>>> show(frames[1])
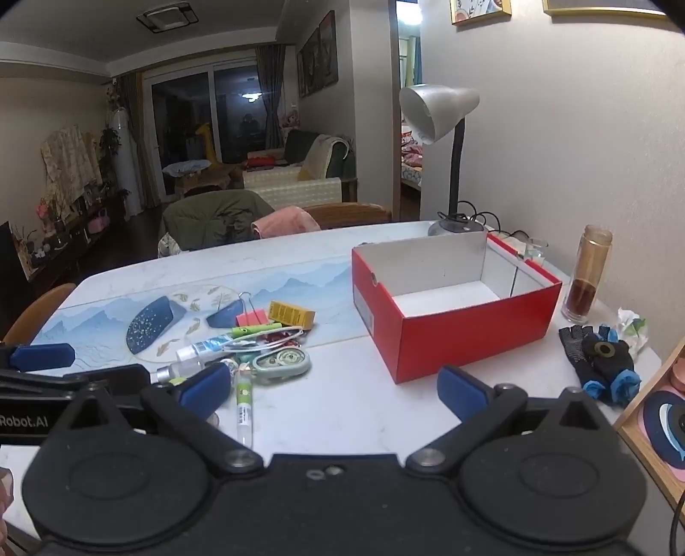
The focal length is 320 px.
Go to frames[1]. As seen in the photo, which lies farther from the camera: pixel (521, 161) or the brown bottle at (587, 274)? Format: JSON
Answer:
{"answer": "pixel (521, 161)"}
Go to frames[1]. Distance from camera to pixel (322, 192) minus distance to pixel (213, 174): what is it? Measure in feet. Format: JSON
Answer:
{"answer_ft": -5.1}
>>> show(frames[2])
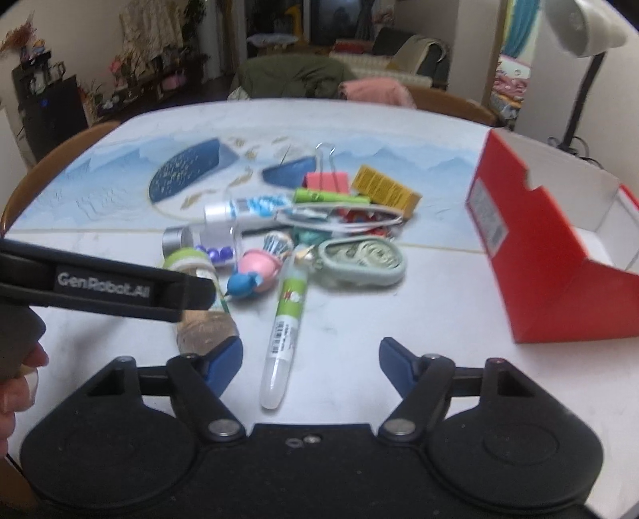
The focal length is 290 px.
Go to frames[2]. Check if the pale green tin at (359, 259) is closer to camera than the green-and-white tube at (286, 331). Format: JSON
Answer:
{"answer": false}
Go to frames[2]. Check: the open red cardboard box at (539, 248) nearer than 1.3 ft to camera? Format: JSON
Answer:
{"answer": true}
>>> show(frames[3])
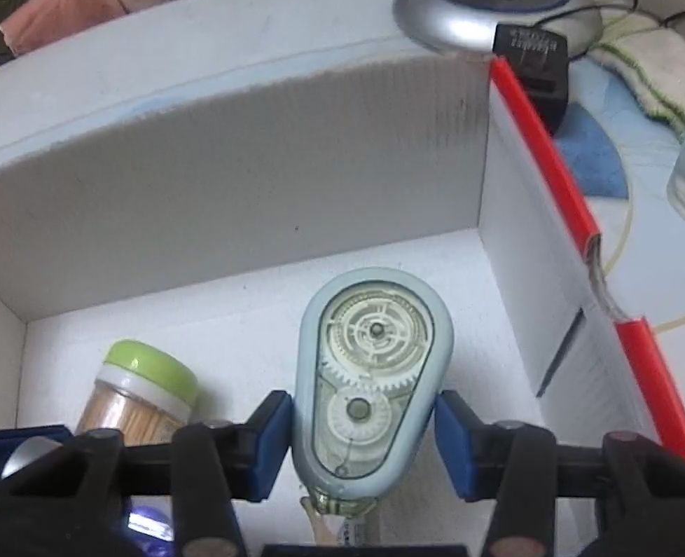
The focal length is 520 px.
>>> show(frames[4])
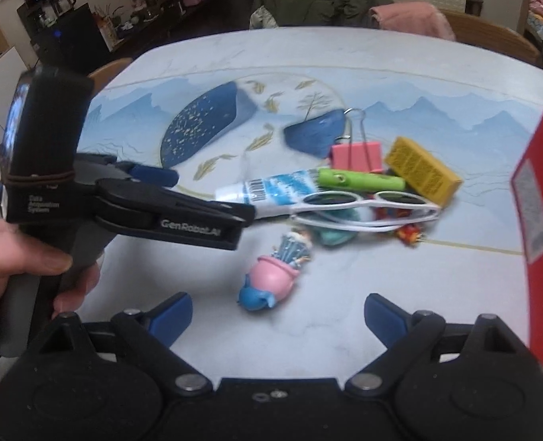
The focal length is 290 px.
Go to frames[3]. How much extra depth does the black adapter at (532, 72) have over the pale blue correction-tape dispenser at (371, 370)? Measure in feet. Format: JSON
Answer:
{"answer_ft": 0.5}
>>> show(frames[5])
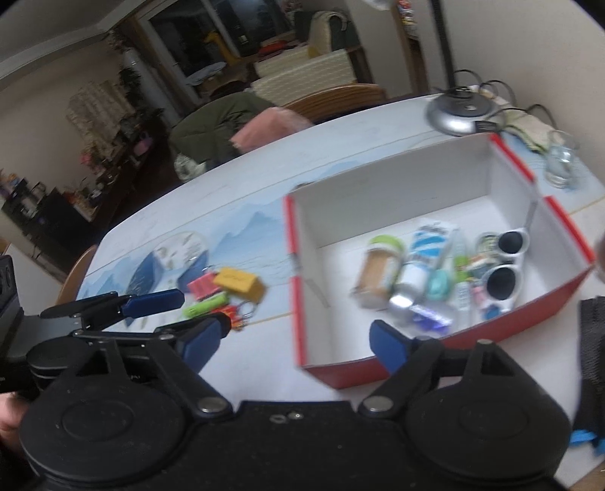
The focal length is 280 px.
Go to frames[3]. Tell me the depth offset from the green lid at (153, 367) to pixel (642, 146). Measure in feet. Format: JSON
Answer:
{"answer_ft": 0.3}
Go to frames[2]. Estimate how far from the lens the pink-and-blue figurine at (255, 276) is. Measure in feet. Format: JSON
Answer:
{"answer_ft": 0.7}
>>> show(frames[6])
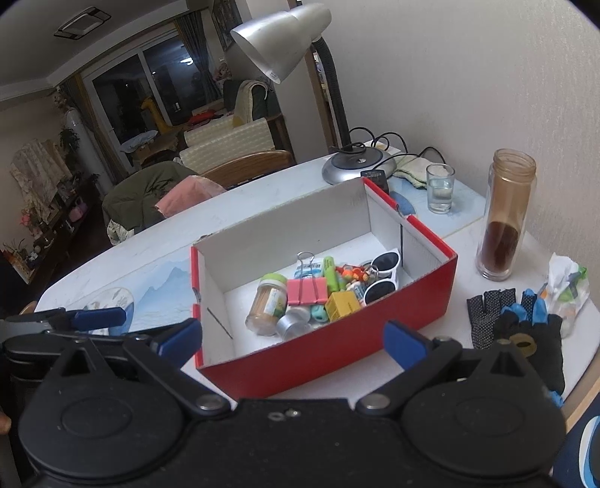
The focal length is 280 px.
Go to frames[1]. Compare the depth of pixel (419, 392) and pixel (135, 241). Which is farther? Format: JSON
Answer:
{"answer": "pixel (135, 241)"}
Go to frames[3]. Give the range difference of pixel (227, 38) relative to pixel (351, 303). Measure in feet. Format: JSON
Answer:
{"answer_ft": 0.9}
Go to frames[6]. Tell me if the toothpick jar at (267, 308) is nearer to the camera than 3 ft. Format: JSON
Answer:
{"answer": true}
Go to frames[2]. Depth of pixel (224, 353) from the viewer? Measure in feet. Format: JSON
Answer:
{"answer_ft": 0.4}
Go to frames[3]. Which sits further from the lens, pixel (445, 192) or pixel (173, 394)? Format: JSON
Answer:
{"answer": "pixel (445, 192)"}
